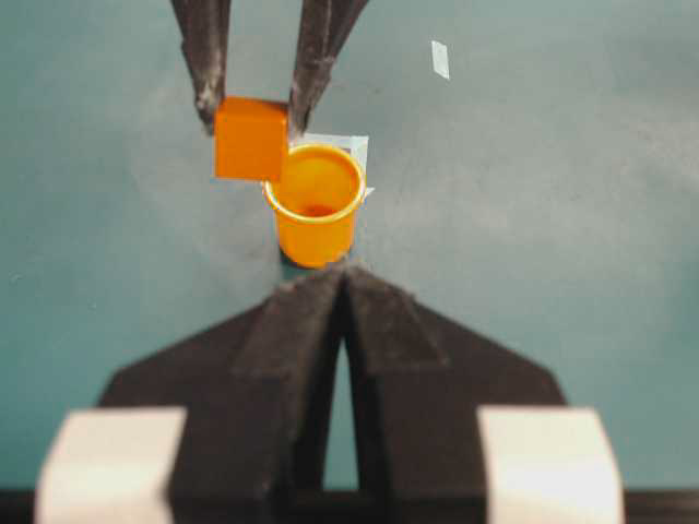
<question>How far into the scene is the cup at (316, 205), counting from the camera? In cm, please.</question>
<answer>44.5 cm</answer>
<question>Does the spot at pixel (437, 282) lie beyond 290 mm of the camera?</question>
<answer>Yep</answer>
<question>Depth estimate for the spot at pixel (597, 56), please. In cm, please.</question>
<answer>57.3 cm</answer>
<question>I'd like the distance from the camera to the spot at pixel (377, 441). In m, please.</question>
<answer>0.062 m</answer>
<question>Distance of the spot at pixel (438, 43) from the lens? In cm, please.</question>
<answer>57.4 cm</answer>
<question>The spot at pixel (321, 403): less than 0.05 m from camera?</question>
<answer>Nope</answer>
